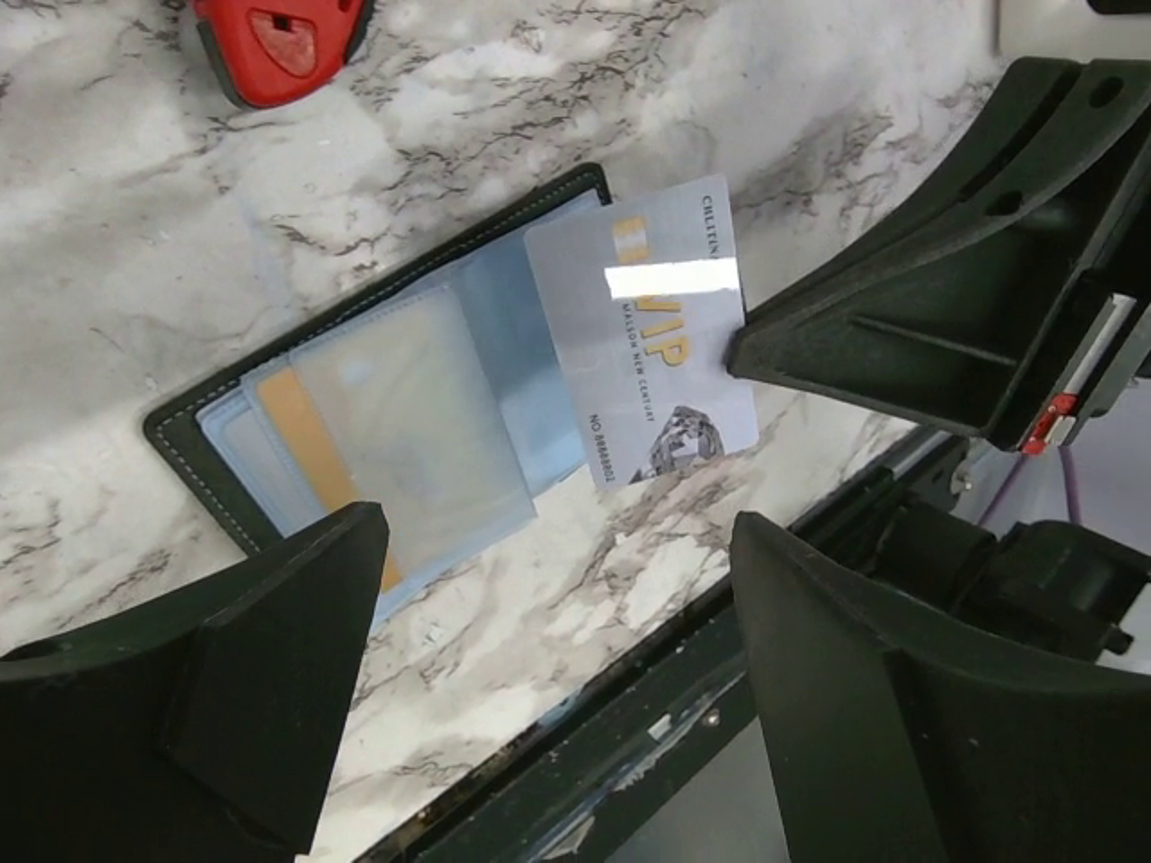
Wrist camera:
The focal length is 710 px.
I'm about to grab the greyish credit card at (637, 277). How wide is it? No need to be exact. Tell me briefly. About 5 centimeters, judging by the image.
Tell which is farther away: the greyish credit card at (637, 277) or the card holder at (486, 268). Tell me briefly. It would be the card holder.
